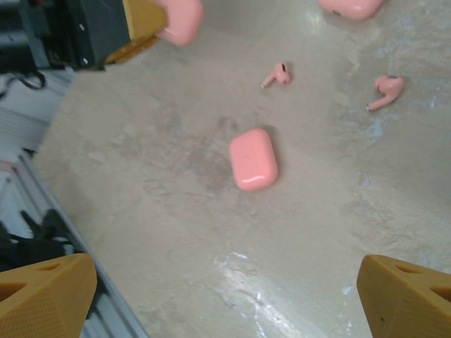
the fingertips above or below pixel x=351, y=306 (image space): Above
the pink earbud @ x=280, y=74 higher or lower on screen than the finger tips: Higher
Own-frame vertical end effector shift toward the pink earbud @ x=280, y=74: Up
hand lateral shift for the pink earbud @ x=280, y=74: 0.05 metres right
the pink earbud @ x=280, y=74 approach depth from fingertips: 0.22 metres
